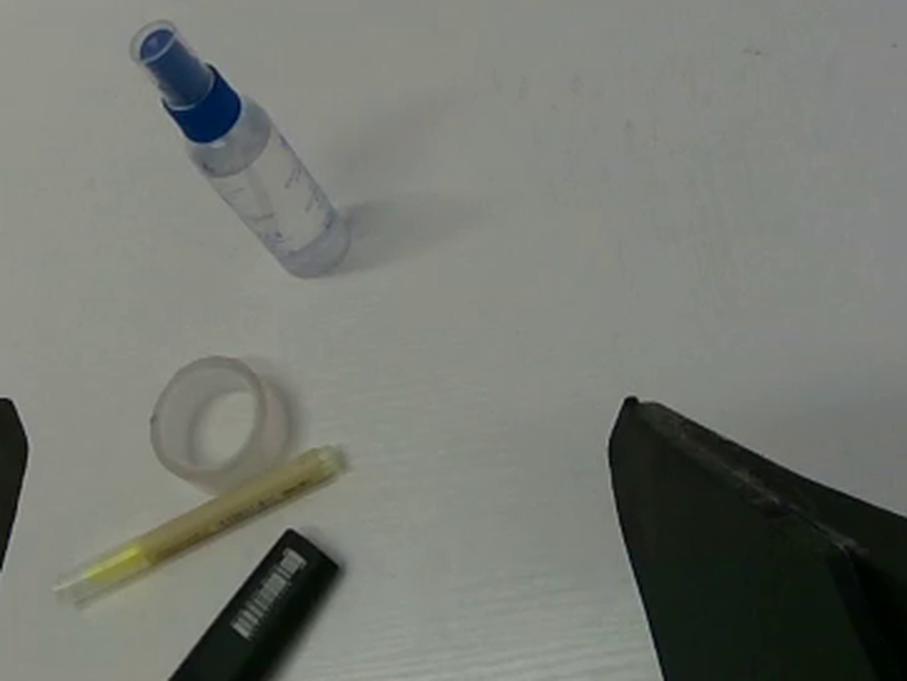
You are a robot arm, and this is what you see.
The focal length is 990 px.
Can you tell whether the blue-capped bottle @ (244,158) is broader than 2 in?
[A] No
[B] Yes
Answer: [A]
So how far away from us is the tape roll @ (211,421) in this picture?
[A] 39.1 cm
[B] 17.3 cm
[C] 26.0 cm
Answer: [A]
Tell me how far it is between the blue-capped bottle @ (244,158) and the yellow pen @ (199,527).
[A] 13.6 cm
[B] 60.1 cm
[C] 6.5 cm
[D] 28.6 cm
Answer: [A]
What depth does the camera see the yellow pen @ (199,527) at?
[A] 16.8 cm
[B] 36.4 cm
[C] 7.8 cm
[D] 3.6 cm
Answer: [B]
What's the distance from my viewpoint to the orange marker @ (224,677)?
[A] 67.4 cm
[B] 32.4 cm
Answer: [B]
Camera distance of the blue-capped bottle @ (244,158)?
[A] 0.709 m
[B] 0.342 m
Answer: [B]
